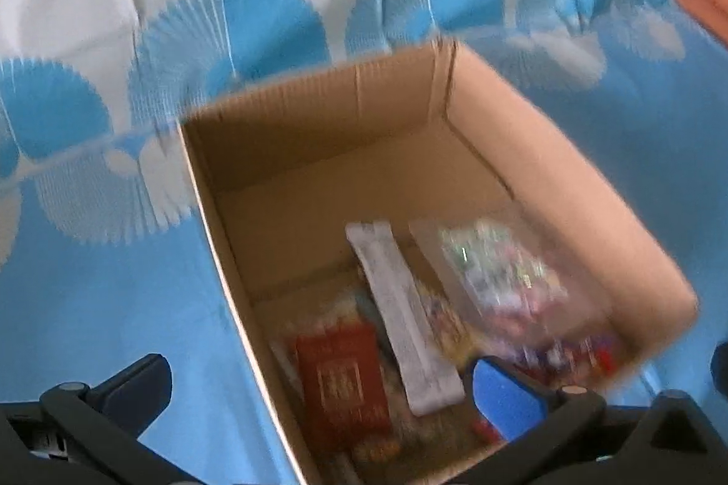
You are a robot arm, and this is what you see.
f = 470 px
To grasp the red packet near x=346, y=406, the gripper must open about 56 mm.
In this image, the depth of the red packet near x=346, y=406 is roughly 312 mm.
The cardboard box sits 497 mm from the camera.
